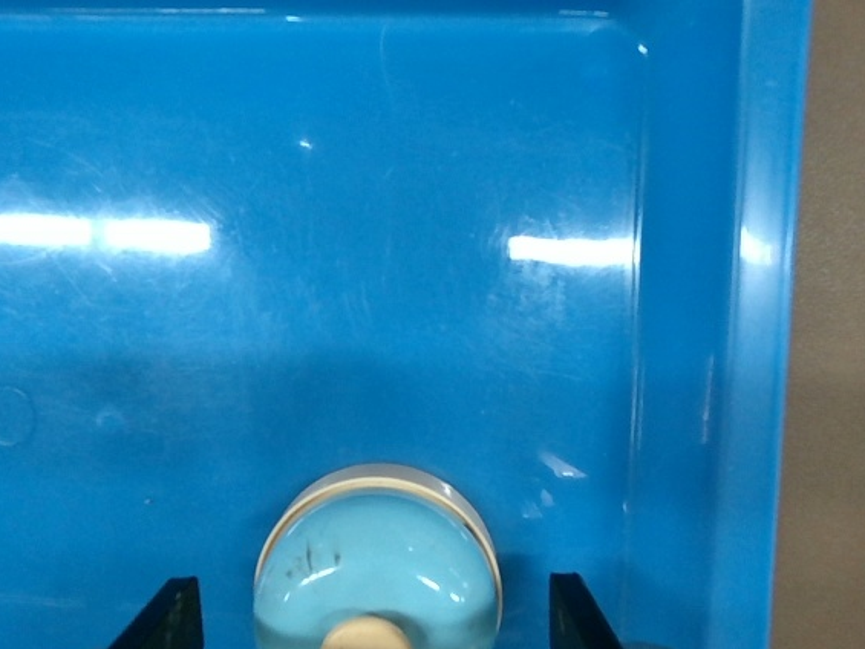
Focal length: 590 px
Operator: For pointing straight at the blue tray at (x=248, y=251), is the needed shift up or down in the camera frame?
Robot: Up.
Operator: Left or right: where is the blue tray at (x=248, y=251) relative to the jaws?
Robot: Left.
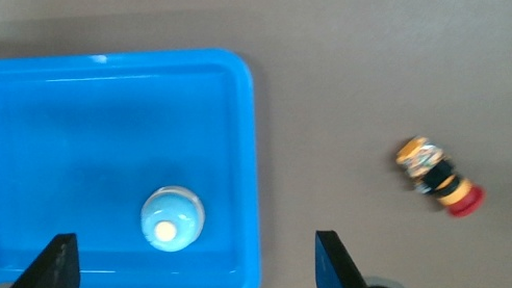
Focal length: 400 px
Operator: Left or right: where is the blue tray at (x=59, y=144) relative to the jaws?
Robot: Left.
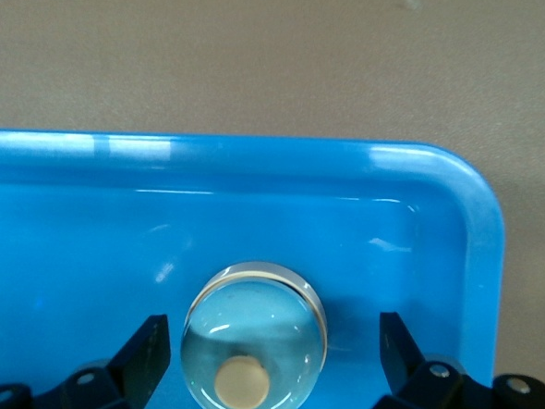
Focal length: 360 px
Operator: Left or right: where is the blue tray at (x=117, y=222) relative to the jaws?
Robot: Left.
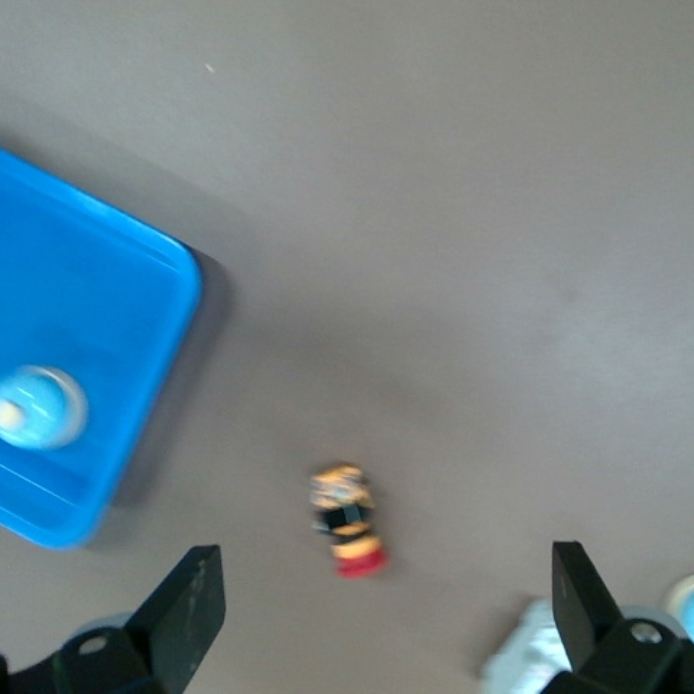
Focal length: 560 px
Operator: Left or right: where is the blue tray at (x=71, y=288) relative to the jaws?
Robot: Left.
